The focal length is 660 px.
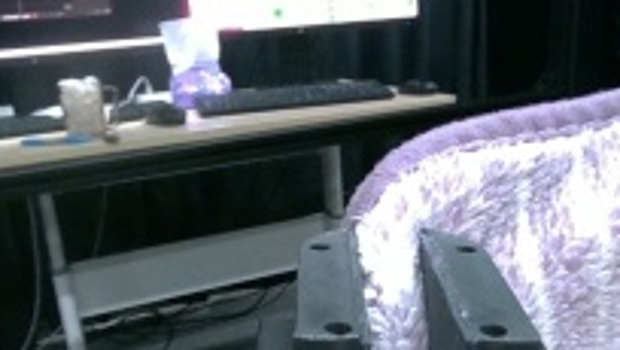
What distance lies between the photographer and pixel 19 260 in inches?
73.78

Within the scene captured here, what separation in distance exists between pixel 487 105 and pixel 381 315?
133.1 centimetres

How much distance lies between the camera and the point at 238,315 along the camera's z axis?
2126 mm

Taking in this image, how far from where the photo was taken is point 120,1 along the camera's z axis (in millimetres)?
1559

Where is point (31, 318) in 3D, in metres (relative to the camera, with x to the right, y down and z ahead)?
(-0.811, 0.418, 1.902)

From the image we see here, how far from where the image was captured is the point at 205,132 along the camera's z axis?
1254 millimetres

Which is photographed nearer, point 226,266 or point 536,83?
point 536,83

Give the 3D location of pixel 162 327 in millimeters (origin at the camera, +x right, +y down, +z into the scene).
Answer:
(-468, 485, 2070)

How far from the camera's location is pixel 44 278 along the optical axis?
1.895 metres

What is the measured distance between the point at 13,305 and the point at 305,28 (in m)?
1.135

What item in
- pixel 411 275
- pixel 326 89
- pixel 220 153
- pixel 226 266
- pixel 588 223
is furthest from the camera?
pixel 226 266

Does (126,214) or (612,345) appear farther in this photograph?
(126,214)

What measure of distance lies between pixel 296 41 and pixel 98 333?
109.1 centimetres

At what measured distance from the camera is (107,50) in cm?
156.1

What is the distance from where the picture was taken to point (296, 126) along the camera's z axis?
122.3 cm

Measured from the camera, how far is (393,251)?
9.5 cm

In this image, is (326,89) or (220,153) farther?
(326,89)

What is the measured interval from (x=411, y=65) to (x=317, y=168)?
507 mm

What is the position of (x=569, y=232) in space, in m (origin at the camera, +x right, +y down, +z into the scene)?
(0.045, 0.010, 0.113)

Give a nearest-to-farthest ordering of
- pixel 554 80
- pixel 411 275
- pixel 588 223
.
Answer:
pixel 411 275
pixel 588 223
pixel 554 80

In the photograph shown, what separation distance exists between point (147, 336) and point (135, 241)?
0.295m

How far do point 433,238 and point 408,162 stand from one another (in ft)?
0.052

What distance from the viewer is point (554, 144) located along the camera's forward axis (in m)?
0.123
